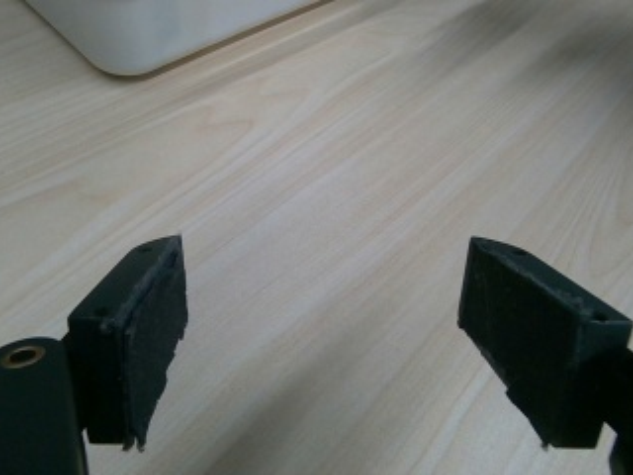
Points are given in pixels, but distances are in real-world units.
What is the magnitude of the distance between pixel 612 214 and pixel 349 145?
13.6cm

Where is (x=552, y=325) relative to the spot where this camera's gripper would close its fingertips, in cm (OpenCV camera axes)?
(3.8, 0.7, -4.0)

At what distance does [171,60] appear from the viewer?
221 millimetres

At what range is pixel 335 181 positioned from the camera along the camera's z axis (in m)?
0.206

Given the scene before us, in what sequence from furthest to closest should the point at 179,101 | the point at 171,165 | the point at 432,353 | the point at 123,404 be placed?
the point at 179,101
the point at 171,165
the point at 432,353
the point at 123,404

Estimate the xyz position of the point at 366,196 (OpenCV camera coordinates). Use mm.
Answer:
(23, -19, 204)

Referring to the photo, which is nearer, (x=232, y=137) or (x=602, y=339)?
(x=602, y=339)

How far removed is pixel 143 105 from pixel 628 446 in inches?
8.69

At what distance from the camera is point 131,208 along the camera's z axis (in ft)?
0.585

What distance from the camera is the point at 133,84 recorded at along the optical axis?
21.9cm

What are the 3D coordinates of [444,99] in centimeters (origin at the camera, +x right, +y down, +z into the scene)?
(7.3, -8.0, 25.4)

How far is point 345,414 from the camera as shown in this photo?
149 mm

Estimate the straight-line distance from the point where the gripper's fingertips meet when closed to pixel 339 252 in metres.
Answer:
0.071

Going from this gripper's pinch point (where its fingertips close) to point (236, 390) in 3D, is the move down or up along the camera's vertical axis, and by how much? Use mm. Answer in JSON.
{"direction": "down", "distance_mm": 45}

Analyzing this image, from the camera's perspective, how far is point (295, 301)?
168 mm

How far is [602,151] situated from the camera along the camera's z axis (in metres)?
0.251

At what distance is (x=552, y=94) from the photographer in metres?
0.275

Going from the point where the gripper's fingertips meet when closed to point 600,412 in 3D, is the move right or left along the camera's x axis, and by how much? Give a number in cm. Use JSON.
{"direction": "right", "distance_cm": 4.4}

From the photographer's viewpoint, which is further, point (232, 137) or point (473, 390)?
point (232, 137)

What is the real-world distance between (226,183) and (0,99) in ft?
0.397

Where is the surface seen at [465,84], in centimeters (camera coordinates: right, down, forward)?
(9.0, -9.3, 26.7)

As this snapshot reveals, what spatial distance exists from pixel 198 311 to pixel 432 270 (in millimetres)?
99

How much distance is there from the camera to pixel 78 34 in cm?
20.6

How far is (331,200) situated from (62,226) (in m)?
0.115

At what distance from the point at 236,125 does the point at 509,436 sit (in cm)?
17.7

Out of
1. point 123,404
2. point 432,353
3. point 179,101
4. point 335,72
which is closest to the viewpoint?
point 123,404
